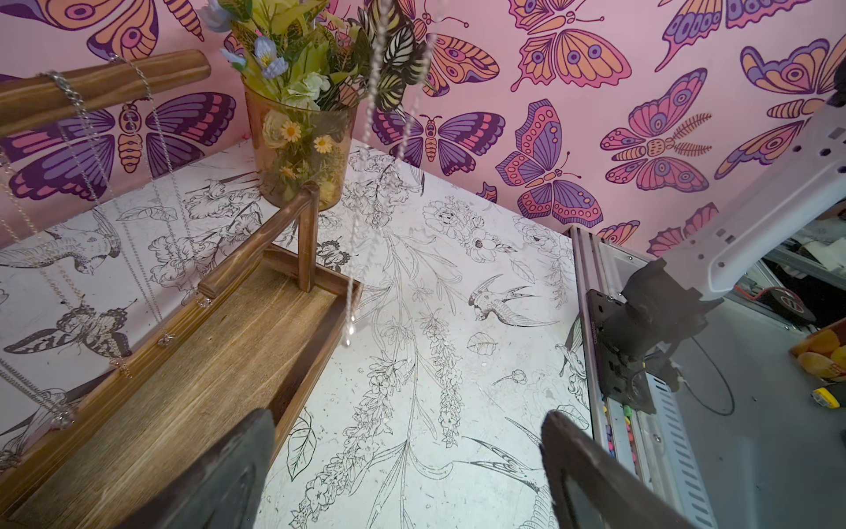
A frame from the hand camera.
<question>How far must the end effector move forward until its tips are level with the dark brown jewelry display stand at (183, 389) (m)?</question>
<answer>Roughly 0.139 m ahead of the tips.</answer>
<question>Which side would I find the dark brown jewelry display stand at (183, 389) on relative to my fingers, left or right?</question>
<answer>Confirmed: left.</answer>
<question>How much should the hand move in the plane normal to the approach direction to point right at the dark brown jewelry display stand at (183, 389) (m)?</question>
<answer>It's 0.217 m left and 0.146 m down in the gripper's frame.</answer>
